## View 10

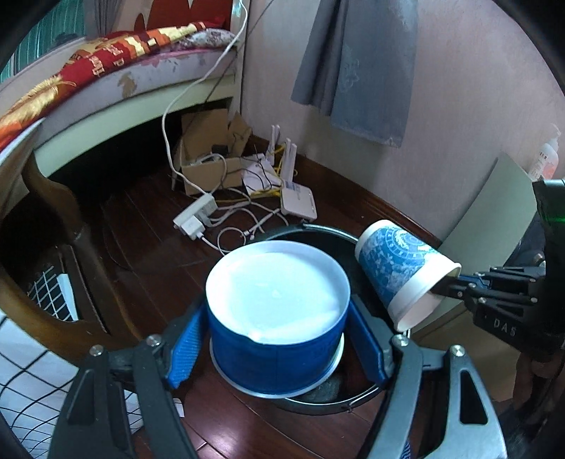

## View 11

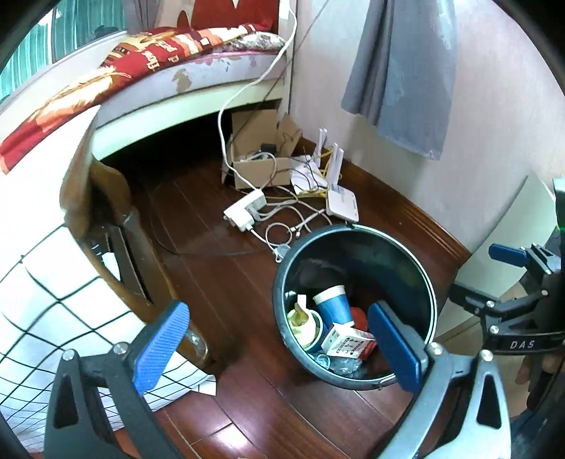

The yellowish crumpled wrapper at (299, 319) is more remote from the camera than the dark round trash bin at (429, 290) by 11.7 cm.
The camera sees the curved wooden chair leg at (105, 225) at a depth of 51.3 cm.
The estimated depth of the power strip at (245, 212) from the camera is 60.9 cm.
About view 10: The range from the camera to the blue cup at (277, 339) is 7.9 cm.
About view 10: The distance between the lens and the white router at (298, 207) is 63.4 cm.
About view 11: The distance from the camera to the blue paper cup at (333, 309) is 38.7 cm.
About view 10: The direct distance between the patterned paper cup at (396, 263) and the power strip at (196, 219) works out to 51.0 cm.
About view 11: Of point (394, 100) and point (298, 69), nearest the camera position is point (394, 100).
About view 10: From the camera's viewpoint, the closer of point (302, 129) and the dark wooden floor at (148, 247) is the dark wooden floor at (148, 247).
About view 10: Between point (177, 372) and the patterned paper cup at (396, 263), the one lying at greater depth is the patterned paper cup at (396, 263).
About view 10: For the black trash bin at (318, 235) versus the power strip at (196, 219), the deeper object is the power strip.
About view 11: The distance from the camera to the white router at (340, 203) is 66.1 cm.
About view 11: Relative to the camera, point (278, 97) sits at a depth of 76.4 cm.
